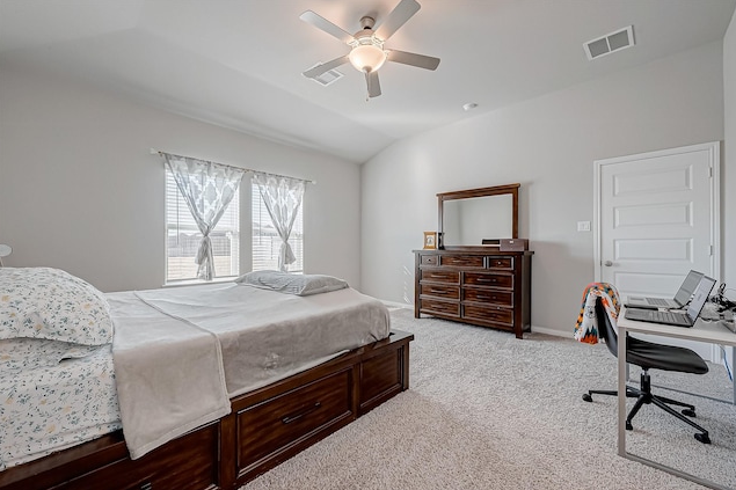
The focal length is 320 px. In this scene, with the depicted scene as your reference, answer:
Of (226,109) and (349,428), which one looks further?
(226,109)

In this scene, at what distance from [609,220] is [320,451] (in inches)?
147

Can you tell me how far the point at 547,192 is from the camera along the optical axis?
3943 mm

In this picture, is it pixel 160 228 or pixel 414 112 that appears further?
pixel 414 112

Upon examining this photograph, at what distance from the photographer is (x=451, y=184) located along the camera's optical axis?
481 cm

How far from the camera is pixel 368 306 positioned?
7.21 feet

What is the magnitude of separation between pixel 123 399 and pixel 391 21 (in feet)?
8.45

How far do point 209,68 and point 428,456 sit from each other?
3.84 meters

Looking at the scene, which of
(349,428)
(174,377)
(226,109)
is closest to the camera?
(174,377)

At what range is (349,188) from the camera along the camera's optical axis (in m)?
5.88

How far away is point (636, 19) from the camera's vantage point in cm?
264

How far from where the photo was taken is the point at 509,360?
3.02 metres

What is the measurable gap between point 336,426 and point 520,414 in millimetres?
1209

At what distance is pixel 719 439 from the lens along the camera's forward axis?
1770 mm

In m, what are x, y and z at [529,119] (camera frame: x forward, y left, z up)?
(4.07, -2.08, 1.62)

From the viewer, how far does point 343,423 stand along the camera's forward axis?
1.91 metres

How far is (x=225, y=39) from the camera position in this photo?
2837 millimetres

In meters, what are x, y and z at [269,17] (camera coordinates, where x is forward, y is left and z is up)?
(2.59, 0.81, 1.87)

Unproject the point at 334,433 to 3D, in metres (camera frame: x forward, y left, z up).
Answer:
(1.85, 0.20, -1.10)

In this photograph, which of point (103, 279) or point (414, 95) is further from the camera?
point (414, 95)

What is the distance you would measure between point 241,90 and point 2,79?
197 cm

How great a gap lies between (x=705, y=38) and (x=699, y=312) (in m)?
2.93

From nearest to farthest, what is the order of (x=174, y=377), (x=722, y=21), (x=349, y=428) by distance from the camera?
(x=174, y=377) → (x=349, y=428) → (x=722, y=21)
